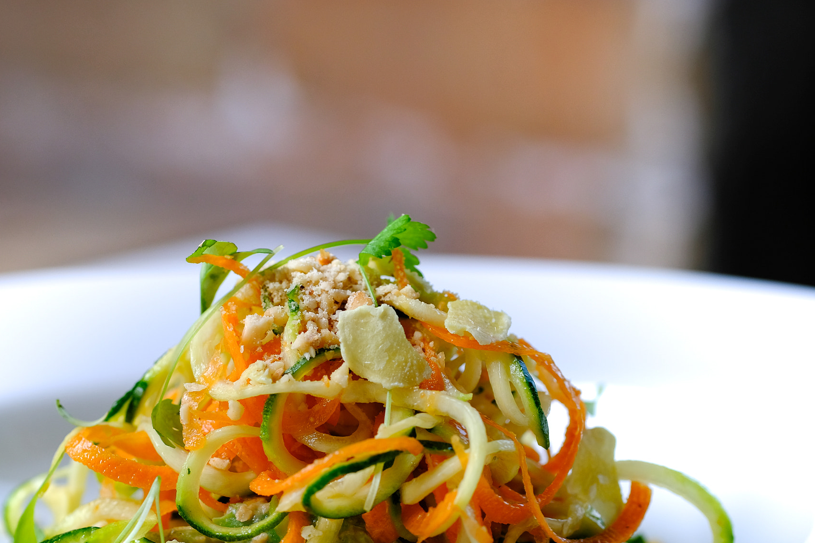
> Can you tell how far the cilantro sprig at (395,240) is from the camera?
29.3 cm.
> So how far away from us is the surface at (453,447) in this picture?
27.1 cm.
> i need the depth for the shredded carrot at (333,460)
26.7 cm.
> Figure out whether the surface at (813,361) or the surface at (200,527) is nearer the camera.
The surface at (200,527).
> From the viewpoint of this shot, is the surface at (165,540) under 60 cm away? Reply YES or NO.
YES.
